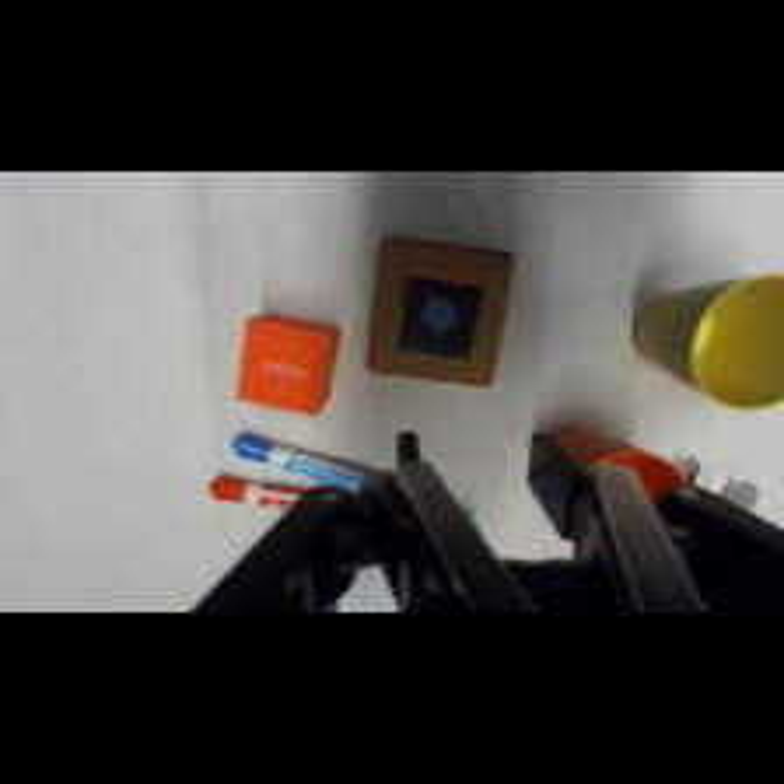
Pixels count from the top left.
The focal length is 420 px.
Prompt: Need to know the nearer one: the orange cube or the blue marker at column 299, row 460.
Response: the orange cube

Prompt: What would you say the width of the orange cube is? (Unit: inches)
Response: 2.3 inches

Prompt: Pick the farther one: the block or the red marker at column 253, row 491.
Response: the red marker

